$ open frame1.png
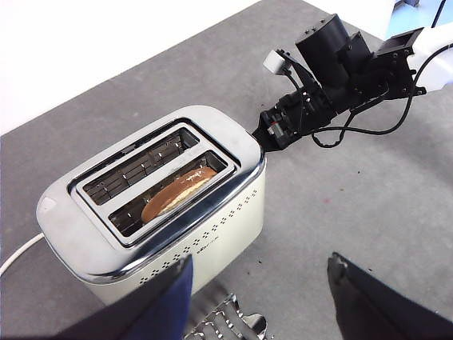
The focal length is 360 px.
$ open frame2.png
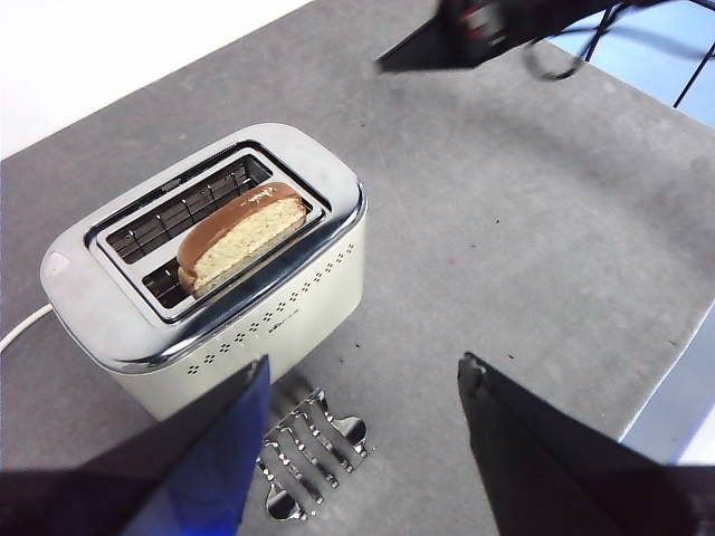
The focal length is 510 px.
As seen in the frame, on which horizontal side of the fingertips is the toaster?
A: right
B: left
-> B: left
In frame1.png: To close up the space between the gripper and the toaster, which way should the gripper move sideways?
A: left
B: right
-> A: left
